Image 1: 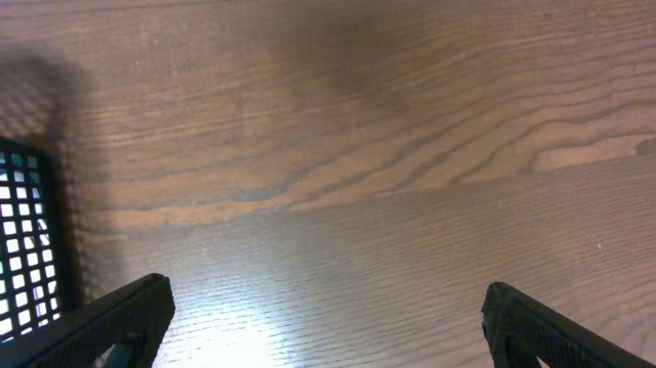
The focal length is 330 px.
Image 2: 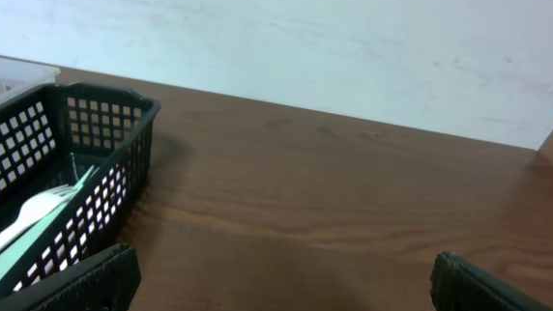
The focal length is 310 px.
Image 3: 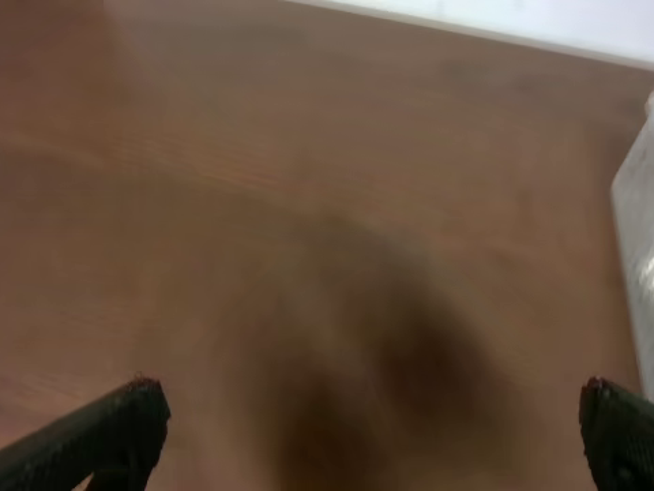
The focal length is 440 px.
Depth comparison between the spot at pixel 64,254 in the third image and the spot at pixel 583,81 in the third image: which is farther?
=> The more distant is the spot at pixel 583,81 in the third image.
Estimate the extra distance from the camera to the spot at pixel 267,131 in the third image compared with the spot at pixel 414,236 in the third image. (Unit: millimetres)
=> It's 77 millimetres deeper.
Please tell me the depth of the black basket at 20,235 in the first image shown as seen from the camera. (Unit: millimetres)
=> It's about 235 millimetres away.
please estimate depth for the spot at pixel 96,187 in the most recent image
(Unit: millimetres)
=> About 374 millimetres.
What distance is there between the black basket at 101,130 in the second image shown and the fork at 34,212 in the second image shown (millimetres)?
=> Close to 117 millimetres.
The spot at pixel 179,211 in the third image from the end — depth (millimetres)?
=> The spot at pixel 179,211 in the third image from the end sits about 284 millimetres away.
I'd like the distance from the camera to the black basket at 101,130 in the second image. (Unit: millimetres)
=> I'd say 365 millimetres.
